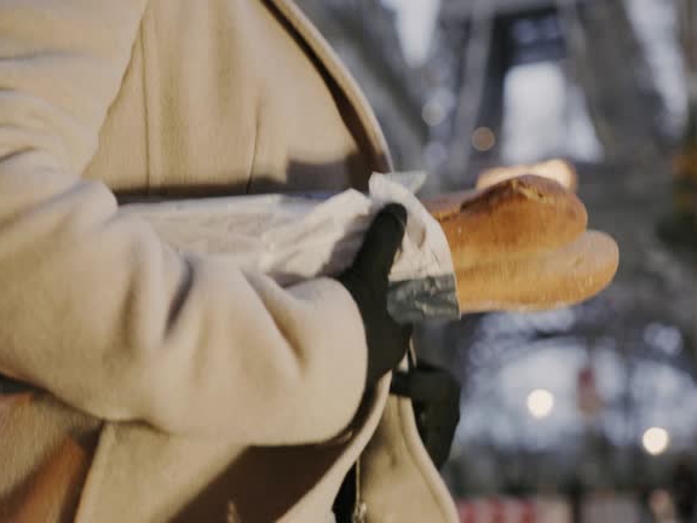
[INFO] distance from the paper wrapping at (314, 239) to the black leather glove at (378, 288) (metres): 0.07
